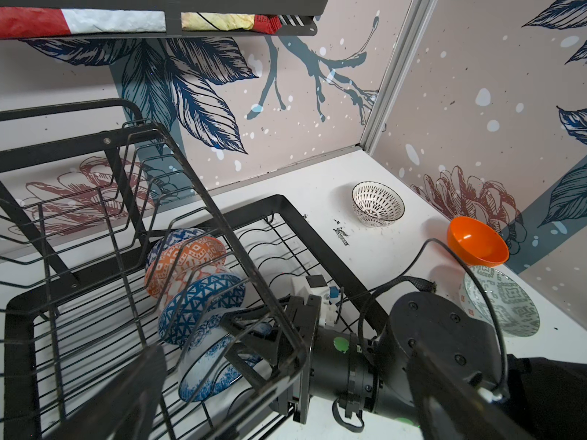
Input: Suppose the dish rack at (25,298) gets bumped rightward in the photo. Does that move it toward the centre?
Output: yes
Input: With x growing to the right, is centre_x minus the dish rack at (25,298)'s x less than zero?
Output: no
